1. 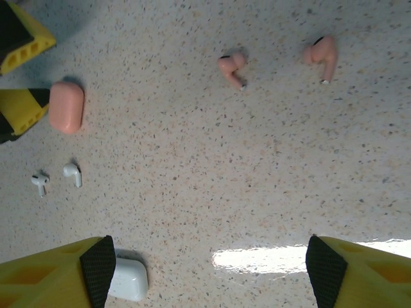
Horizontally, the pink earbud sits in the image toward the right.
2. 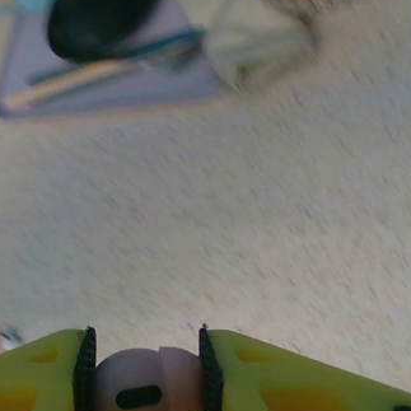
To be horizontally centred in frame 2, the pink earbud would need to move right.
